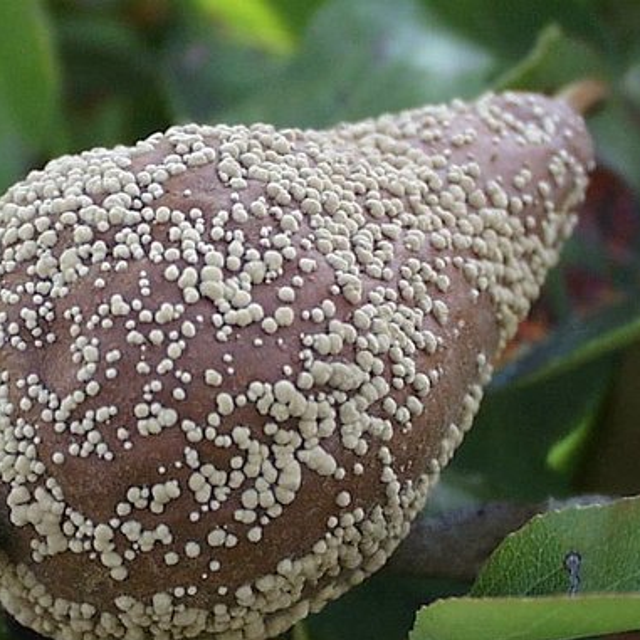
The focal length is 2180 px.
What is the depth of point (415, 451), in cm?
22.8
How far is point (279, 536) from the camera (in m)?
0.222
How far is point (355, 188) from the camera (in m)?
0.236
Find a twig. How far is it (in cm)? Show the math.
Pixel: (457, 540)
Edges: (385, 570), (545, 506)
Size in pixels = √((545 - 385)² + (570 - 506)²) = 172 px
True size ≈ 2.0 cm
Depth = focal length × true size / size in pixels = 2180 × 2.0 / 172 = 25.3 cm
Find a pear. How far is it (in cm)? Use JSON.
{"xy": [225, 361], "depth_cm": 22.0}
